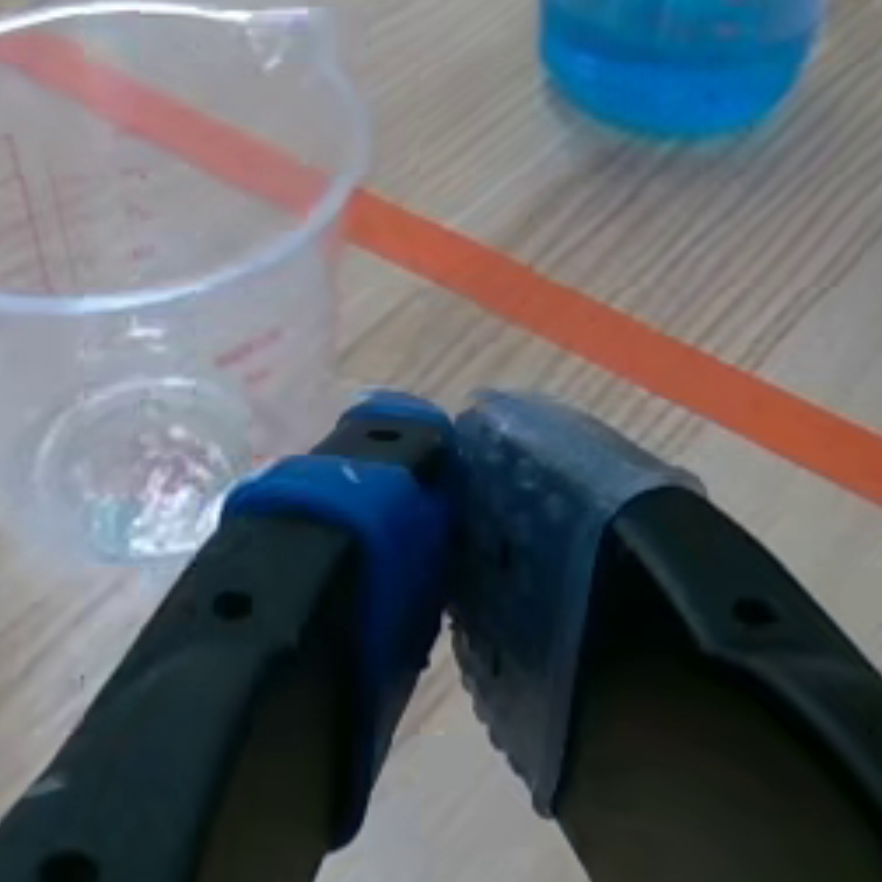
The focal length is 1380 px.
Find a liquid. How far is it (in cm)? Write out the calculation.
Position in the image: (677, 26)
Endpoints: (543, 5), (808, 52)
Size in the image = √((808 - 543)² + (52 - 5)²) = 269 px
Real size ≈ 7.2 cm
Depth = focal length × real size / size in the image = 1380 × 7.2 / 269 = 36.9 cm
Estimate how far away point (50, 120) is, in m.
0.276
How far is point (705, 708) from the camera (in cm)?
8.8
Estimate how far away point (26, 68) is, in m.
0.268
